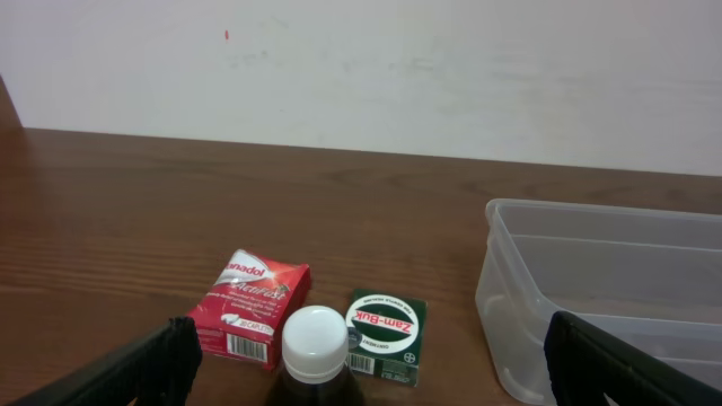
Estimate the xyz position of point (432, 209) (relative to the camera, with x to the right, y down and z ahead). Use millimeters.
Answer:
(90, 7, 482)

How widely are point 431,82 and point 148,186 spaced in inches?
16.93

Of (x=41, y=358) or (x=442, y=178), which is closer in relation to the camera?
(x=41, y=358)

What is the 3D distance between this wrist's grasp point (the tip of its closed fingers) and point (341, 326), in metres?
0.08

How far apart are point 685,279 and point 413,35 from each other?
43.4cm

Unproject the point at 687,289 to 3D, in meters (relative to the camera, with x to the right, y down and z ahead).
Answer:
(0.307, 0.081, 0.344)

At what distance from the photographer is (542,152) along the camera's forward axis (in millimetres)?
620

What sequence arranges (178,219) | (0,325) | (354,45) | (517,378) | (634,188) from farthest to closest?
(634,188) → (354,45) → (178,219) → (0,325) → (517,378)

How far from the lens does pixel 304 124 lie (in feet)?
1.97

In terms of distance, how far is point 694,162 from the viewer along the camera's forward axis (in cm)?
62.8

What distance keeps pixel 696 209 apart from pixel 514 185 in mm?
265

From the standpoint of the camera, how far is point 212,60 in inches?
21.71

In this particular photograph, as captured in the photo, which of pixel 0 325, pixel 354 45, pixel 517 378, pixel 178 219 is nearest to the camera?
pixel 517 378

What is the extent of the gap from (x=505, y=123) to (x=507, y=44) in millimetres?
122

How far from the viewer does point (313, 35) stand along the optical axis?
0.53 m

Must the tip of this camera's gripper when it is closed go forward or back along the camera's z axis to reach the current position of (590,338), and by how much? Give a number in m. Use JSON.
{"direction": "back", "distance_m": 0.017}

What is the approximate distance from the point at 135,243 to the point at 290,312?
0.673 ft

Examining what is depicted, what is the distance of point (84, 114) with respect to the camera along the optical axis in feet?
1.96

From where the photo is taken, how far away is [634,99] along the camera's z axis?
573 mm

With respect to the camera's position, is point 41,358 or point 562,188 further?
point 562,188

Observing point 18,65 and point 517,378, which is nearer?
point 517,378

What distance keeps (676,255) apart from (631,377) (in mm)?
350

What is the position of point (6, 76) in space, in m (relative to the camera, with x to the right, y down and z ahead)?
(-0.558, -0.199, 0.567)

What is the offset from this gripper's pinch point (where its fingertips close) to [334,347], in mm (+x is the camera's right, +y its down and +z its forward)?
(-12, 30, 66)

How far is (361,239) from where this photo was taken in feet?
1.36

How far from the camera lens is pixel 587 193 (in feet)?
1.81

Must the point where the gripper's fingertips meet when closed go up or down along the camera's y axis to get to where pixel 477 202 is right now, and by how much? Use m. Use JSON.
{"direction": "up", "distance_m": 0.035}
